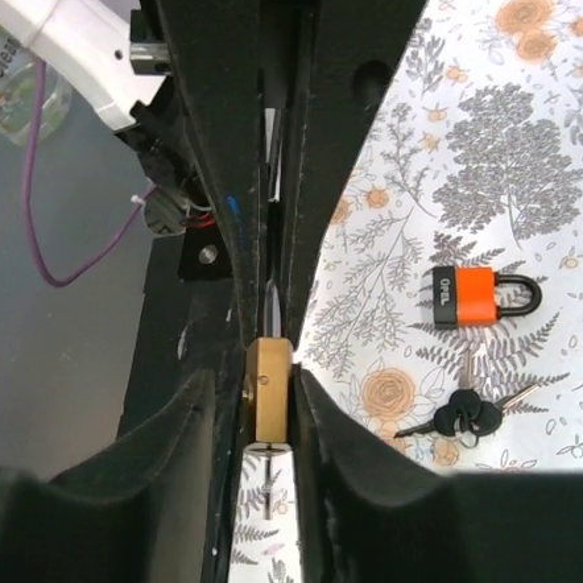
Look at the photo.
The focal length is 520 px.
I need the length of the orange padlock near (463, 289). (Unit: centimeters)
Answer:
7.1 cm
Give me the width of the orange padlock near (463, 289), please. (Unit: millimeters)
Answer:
41 mm
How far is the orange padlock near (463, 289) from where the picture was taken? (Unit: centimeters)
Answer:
36.7 cm
